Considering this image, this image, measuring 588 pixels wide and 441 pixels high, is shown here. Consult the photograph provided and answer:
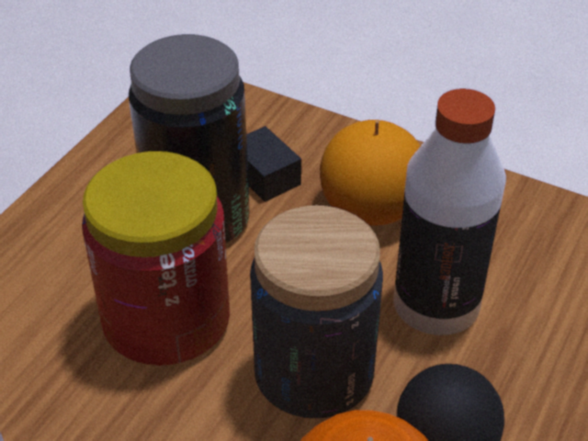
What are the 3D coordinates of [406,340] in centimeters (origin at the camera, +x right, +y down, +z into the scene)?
(6.8, 7.2, 60.6)

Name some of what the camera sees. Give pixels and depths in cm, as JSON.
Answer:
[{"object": "jar", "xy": [157, 256], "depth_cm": 52.9}, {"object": "block", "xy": [271, 164], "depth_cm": 68.3}]

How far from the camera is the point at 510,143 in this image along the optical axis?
29.05 inches

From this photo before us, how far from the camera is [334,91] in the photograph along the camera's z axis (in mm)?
783

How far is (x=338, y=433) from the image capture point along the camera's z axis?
47.4 cm

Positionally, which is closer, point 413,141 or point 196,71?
point 196,71

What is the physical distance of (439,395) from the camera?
51.0cm

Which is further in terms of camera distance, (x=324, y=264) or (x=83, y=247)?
(x=83, y=247)

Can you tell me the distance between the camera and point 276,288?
1.636ft

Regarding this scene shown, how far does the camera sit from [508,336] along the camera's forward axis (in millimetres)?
608

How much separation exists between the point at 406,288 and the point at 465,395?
10.2 cm

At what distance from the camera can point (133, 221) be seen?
20.70 inches

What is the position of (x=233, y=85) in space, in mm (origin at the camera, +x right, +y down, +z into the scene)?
(-35, -78, 587)

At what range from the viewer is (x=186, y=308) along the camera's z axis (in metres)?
0.556

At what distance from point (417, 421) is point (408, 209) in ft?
0.389

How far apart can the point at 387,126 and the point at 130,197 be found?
0.191 metres

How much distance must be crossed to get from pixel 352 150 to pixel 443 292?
0.373ft

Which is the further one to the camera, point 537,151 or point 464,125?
point 537,151
